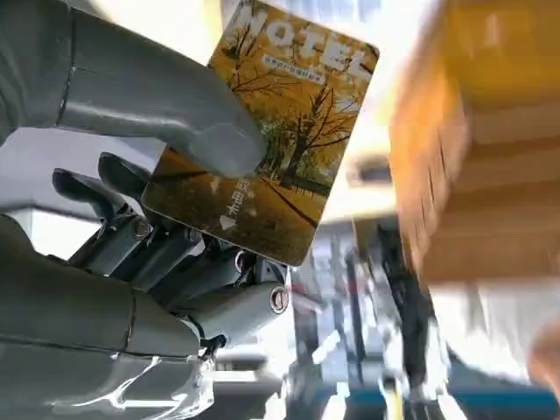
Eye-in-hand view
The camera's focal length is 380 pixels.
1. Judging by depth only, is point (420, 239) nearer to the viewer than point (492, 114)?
No
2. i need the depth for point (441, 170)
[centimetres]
23.8 centimeters
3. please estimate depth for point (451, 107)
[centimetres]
21.4 centimeters
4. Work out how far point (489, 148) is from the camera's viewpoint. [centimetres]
20.7 centimeters
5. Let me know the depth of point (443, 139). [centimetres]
23.0 centimeters
